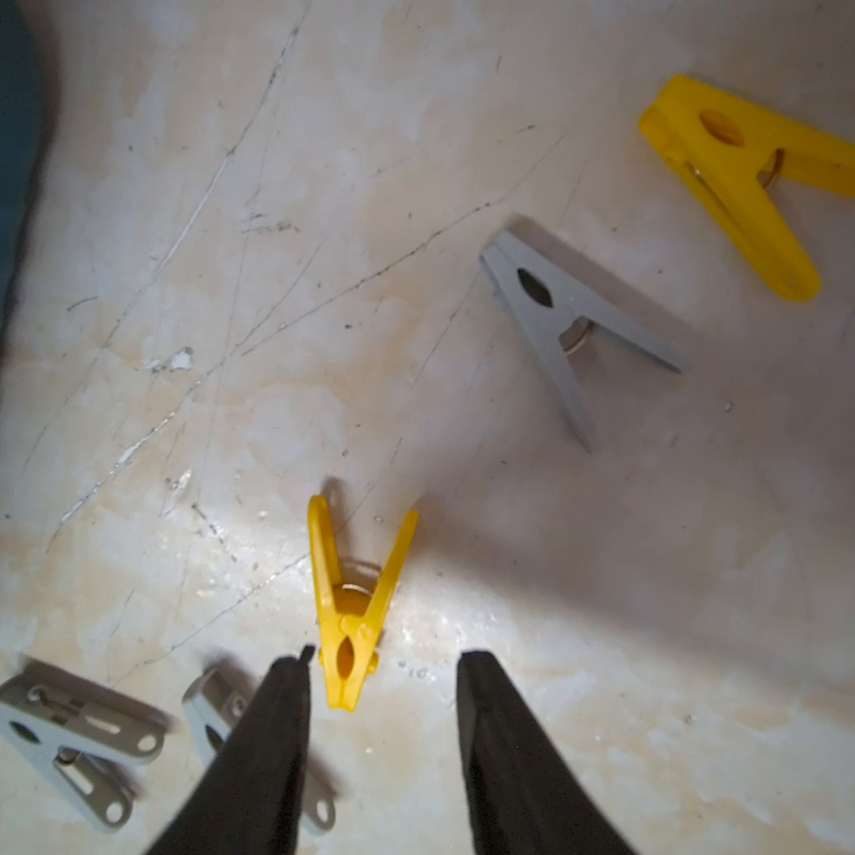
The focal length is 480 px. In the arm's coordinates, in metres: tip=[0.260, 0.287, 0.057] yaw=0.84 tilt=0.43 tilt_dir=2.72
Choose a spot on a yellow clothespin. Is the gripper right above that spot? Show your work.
Yellow clothespin: pixel (352, 591)
Going straight down, the gripper lands at: (415, 600)
Offset right in the picture ≈ -0.017 m
Offset up in the picture ≈ 0.004 m
Picture right, in the arm's axes = (cos(yaw), sin(yaw)) = (cos(0.84), sin(0.84)) = (0.667, 0.745)
Picture up, in the arm's axes = (-sin(yaw), cos(yaw)) = (-0.745, 0.667)
Move = offset right × picture right + offset up × picture up = -0.017 × (0.667, 0.745) + 0.004 × (-0.745, 0.667) = (-0.014, -0.010) m
Target = tip + move = (0.260, 0.287) + (-0.014, -0.010) = (0.246, 0.277) m
Distance to move = √((-0.014)² + (-0.010)²) = 0.017 m
Lined up (within 0.02 m)? 0.017 < 0.02, so yes
